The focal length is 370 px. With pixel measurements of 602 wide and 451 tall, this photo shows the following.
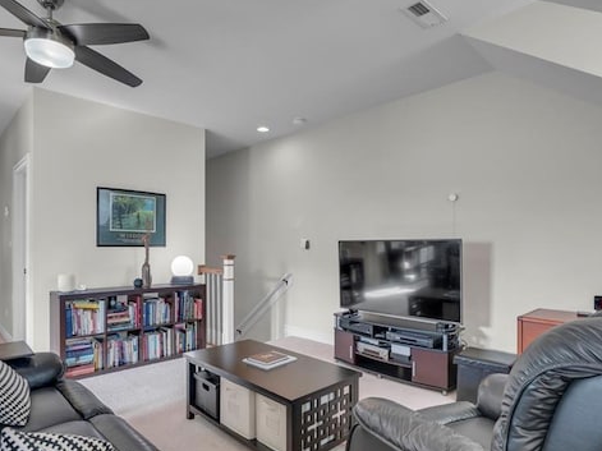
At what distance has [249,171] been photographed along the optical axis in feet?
18.7

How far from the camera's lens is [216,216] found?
6224 millimetres

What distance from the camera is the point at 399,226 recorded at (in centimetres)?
404

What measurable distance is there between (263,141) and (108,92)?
2.32 metres

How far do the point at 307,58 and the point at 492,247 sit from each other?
2.29 meters

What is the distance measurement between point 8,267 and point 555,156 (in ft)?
19.8

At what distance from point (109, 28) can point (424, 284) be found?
119 inches

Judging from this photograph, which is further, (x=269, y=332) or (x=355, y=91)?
(x=269, y=332)

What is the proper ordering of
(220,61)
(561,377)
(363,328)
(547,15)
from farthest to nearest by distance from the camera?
(363,328)
(220,61)
(547,15)
(561,377)

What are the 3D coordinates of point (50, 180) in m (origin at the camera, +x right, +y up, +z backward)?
(-2.40, 0.43, -3.44)

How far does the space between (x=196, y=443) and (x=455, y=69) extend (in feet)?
11.6

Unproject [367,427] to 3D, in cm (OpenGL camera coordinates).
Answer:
(25, -77, -142)

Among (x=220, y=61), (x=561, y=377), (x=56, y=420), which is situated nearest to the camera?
(x=561, y=377)

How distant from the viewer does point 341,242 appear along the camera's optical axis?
4045 mm

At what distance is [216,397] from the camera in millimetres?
2324

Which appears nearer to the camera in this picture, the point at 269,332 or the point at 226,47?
the point at 226,47

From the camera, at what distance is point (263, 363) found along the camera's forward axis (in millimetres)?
2294

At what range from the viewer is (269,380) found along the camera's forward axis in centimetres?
208

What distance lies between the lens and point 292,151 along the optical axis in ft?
16.9

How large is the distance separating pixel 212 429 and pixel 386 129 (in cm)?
336

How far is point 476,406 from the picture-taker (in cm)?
183

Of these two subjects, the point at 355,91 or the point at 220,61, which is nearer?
the point at 220,61

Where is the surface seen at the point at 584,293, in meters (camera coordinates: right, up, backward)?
(2.16, -0.52, -3.00)
